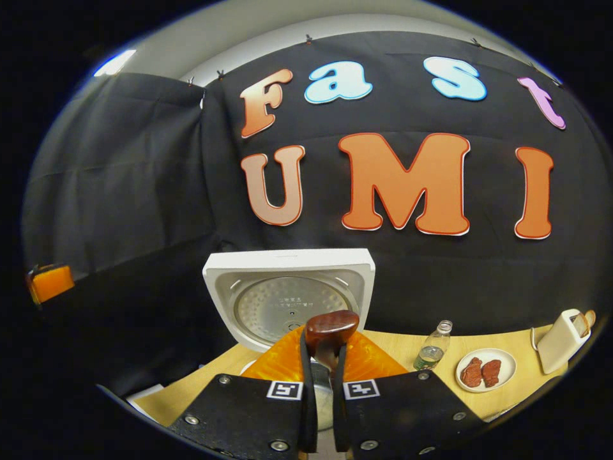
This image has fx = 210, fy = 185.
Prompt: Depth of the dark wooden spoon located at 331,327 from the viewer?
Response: 4.1 inches

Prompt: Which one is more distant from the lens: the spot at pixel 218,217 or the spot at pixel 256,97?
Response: the spot at pixel 218,217

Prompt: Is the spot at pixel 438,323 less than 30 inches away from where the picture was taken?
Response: yes

